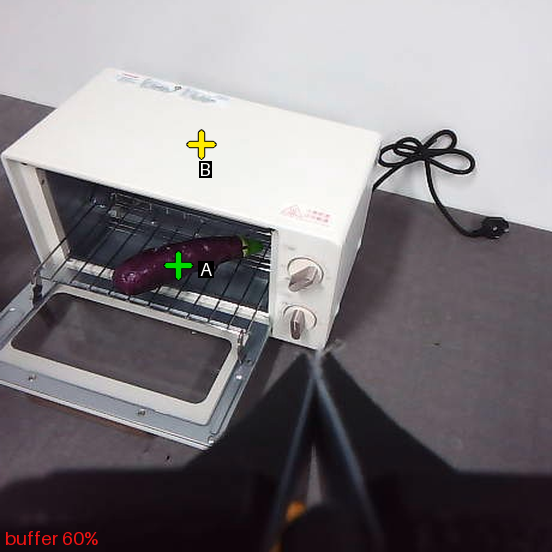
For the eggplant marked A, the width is 0.037 meters.
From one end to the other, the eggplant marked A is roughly 0.177 meters.
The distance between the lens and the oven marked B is 0.597 meters.
